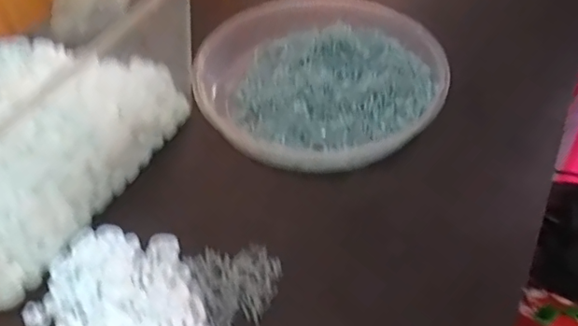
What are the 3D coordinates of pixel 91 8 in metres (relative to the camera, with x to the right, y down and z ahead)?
(-0.225, -0.176, 0.613)

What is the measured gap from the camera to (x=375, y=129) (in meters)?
0.483

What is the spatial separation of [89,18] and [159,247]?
33.7cm

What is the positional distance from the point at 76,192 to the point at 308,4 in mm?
316

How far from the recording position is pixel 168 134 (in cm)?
48.9

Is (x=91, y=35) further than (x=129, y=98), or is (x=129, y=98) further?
(x=91, y=35)

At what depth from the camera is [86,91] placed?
1.576 ft

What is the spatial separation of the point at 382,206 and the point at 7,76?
1.278 ft

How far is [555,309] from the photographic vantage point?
0.697 meters

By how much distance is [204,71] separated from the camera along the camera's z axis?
49.1cm

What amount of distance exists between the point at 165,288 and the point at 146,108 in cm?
16.9

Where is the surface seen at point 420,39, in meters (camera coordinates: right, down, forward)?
(0.129, -0.121, 0.535)

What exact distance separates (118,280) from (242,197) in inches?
4.88

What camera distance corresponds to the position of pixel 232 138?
460 millimetres

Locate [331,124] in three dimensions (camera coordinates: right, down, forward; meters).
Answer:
(0.038, -0.035, 0.490)

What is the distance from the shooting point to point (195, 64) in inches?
19.20

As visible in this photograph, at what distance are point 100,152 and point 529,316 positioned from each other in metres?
0.577

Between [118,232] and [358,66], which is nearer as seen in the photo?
[118,232]

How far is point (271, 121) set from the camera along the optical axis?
49.8cm

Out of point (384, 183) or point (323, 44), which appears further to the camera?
point (323, 44)

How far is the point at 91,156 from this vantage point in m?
0.423

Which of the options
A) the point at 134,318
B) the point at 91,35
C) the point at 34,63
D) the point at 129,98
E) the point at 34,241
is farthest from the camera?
the point at 91,35

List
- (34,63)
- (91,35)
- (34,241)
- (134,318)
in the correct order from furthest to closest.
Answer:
(91,35) → (34,63) → (34,241) → (134,318)
